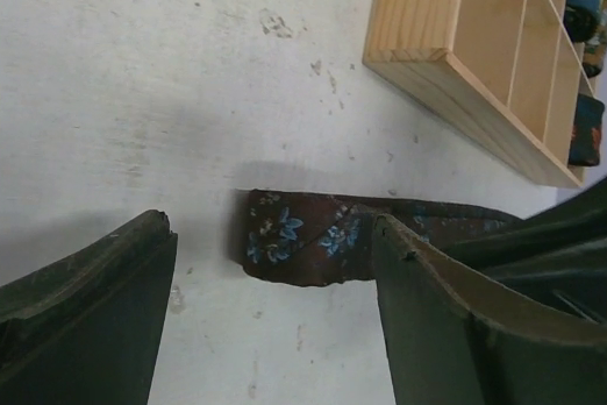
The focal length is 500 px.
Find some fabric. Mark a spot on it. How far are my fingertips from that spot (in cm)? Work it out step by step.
Where the fingertips would meet: pixel (269, 221), depth: about 14.9 cm
Fabric: pixel (588, 116), depth: about 53.4 cm
Forward = object depth - fingertip depth = 53.4 - 14.9 = 38.5 cm
Right of the fingertips: about 32.9 cm
Down from the fingertips: about -6.8 cm
Total distance = sqrt(forward^2 + right^2 + down^2) = sqrt(38.5^2 + 32.9^2 + (-6.8)^2) = 51.1 cm
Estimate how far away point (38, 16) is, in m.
0.146
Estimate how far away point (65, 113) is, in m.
0.155
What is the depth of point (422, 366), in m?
0.090
